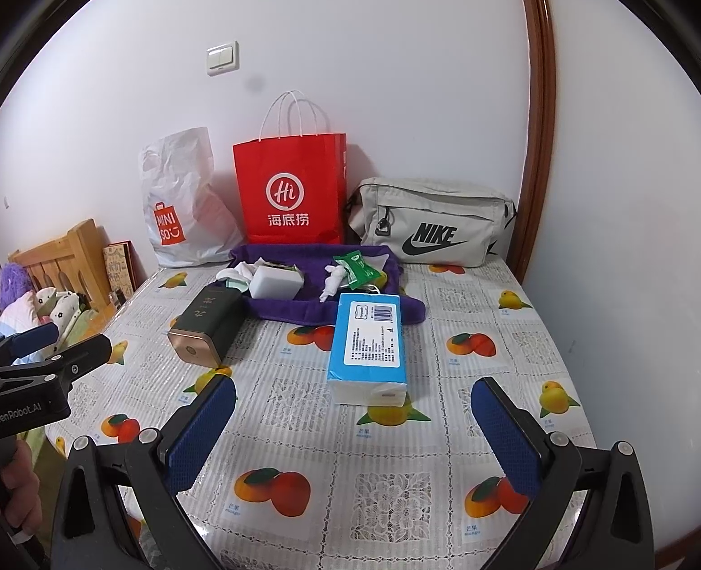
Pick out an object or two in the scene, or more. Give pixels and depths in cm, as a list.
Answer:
- green wipes packet [357,266]: 48.6 cm
- white sponge block [276,282]: 43.6 cm
- purple towel [303,307]: 42.6 cm
- blue tissue pack [370,347]: 32.1 cm
- dark tin box [208,327]: 34.5 cm

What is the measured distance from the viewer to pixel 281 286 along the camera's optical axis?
1.463ft

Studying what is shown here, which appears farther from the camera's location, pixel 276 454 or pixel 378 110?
pixel 378 110

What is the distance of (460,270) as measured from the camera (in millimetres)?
584

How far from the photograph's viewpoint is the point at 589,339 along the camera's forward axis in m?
0.406

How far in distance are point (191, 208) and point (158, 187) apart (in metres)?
0.100

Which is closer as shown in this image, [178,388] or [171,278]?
[178,388]

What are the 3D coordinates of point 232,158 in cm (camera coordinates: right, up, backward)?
(-30.8, 33.4, -62.7)

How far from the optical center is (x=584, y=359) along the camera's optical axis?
41.3 cm

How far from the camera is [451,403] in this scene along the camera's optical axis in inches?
12.19

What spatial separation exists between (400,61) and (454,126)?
0.208 m

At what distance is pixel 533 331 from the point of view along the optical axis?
413mm

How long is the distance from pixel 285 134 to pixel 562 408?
30.45 inches

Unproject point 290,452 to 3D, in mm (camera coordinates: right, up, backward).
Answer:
(-66, -184, -262)

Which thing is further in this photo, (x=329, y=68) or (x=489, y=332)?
(x=329, y=68)

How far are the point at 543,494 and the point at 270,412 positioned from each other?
0.320 metres

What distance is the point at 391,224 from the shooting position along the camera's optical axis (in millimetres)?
571

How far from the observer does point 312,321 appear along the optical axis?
16.94 inches
